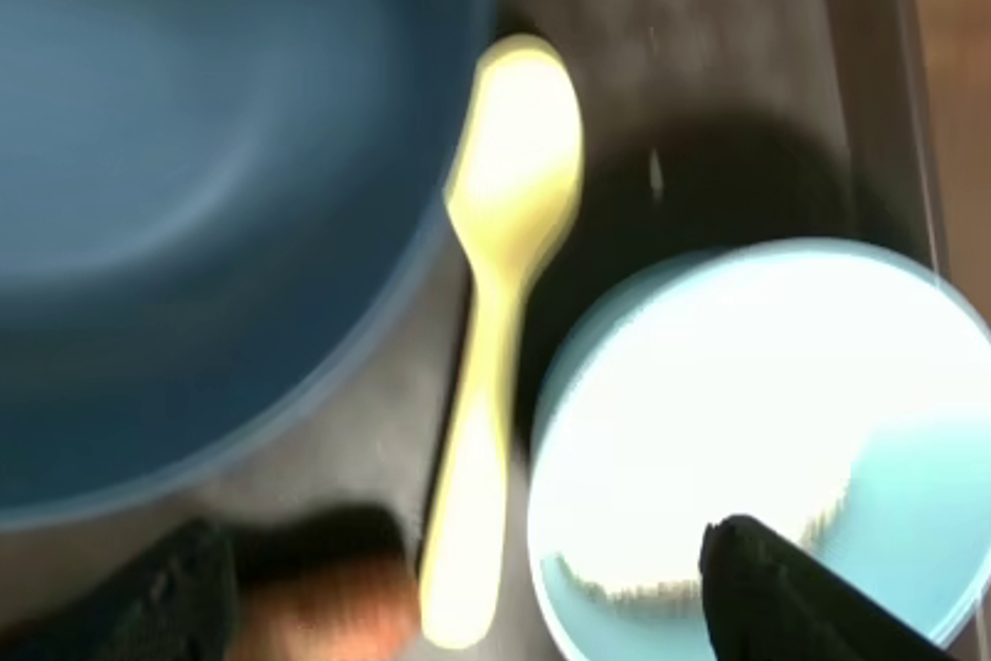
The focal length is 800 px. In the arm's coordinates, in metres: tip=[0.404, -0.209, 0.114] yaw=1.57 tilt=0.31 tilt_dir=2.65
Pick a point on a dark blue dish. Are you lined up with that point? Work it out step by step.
Dark blue dish: at (70, 55)
Spot straight below the gripper: (391, 323)
Offset right in the image ≈ -0.074 m
Offset up in the image ≈ 0.065 m
Image right, in the arm's axes = (cos(yaw), sin(yaw)) = (cos(1.57), sin(1.57)) = (0.001, 1.000)
Image up, in the arm's axes = (-sin(yaw), cos(yaw)) = (-1.000, 0.001)
Move = offset right · image right + offset up · image up = -0.074 · (0.001, 1.000) + 0.065 · (-1.000, 0.001) = (-0.065, -0.074) m
New position = tip + move = (0.404, -0.209) + (-0.065, -0.074) = (0.339, -0.283) m
Distance to move = √((-0.065)² + (-0.074)²) = 0.098 m
Lined up (within 0.02 m)? 0.098 ≥ 0.02, so no
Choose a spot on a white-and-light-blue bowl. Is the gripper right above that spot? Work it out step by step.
White-and-light-blue bowl: at (831, 294)
Spot straight below the gripper: (391, 323)
Offset right in the image ≈ 0.104 m
Offset up in the image ≈ 0.012 m
Image right, in the arm's axes = (cos(yaw), sin(yaw)) = (cos(1.57), sin(1.57)) = (0.001, 1.000)
Image up, in the arm's axes = (-sin(yaw), cos(yaw)) = (-1.000, 0.001)
Move = offset right · image right + offset up · image up = 0.104 · (0.001, 1.000) + 0.012 · (-1.000, 0.001) = (-0.012, 0.104) m
New position = tip + move = (0.404, -0.209) + (-0.012, 0.104) = (0.392, -0.105) m
Distance to move = √((-0.012)² + 0.104²) = 0.105 m
Lined up (within 0.02 m)? 0.105 ≥ 0.02, so no
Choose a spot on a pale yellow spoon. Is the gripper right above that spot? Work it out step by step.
Pale yellow spoon: at (513, 188)
Spot straight below the gripper: (391, 323)
Offset right in the image ≈ 0.030 m
Offset up in the image ≈ 0.035 m
Image right, in the arm's axes = (cos(yaw), sin(yaw)) = (cos(1.57), sin(1.57)) = (0.001, 1.000)
Image up, in the arm's axes = (-sin(yaw), cos(yaw)) = (-1.000, 0.001)
Move = offset right · image right + offset up · image up = 0.030 · (0.001, 1.000) + 0.035 · (-1.000, 0.001) = (-0.035, 0.030) m
New position = tip + move = (0.404, -0.209) + (-0.035, 0.030) = (0.369, -0.179) m
Distance to move = √((-0.035)² + 0.030²) = 0.046 m
Lined up (within 0.02 m)? 0.046 ≥ 0.02, so no
